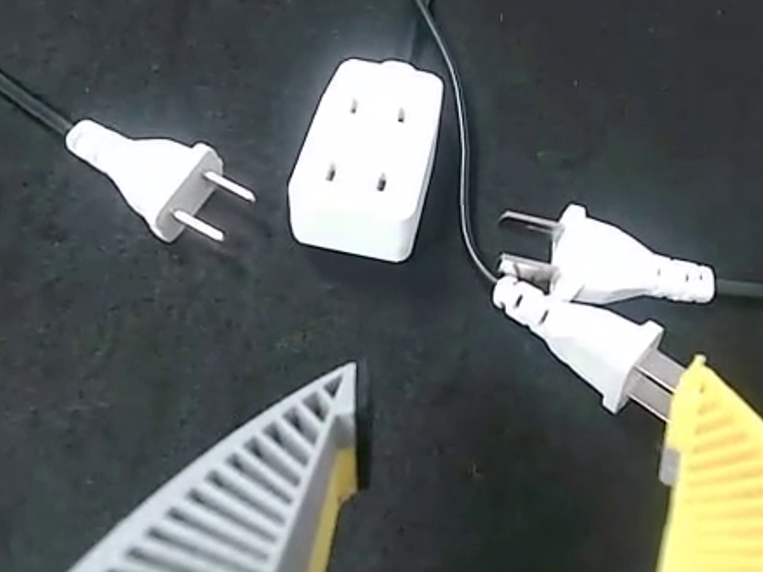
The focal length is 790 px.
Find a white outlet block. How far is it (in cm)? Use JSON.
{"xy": [358, 186], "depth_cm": 17.9}
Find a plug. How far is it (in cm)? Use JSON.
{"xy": [165, 178], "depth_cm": 18.9}
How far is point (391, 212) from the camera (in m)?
0.177
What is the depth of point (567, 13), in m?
0.231
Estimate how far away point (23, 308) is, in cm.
18.8
